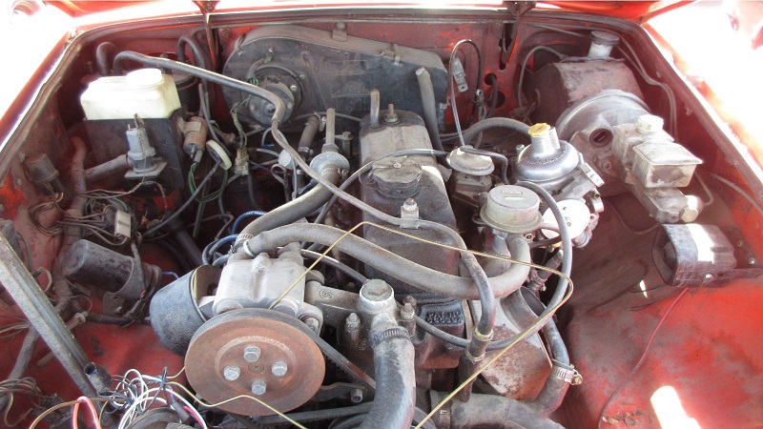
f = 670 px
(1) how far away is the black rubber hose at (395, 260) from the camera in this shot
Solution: Estimated at 783 millimeters.
